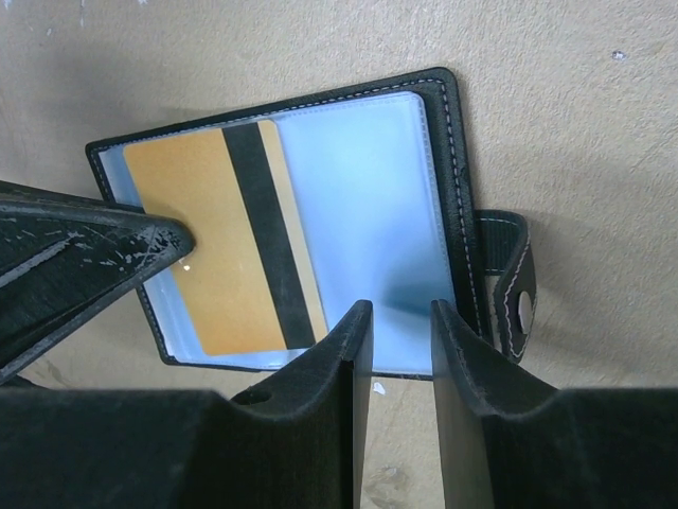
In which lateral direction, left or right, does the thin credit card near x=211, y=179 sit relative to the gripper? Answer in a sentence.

With respect to the fingers, the thin credit card is located on the left.

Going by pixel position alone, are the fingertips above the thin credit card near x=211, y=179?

No.

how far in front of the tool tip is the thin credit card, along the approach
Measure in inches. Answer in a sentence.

Moving straight along its axis, the tool tip reaches the level of the thin credit card after 1.6 inches.

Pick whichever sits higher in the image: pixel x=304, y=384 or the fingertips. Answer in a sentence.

In the image, the fingertips appear higher than pixel x=304, y=384.

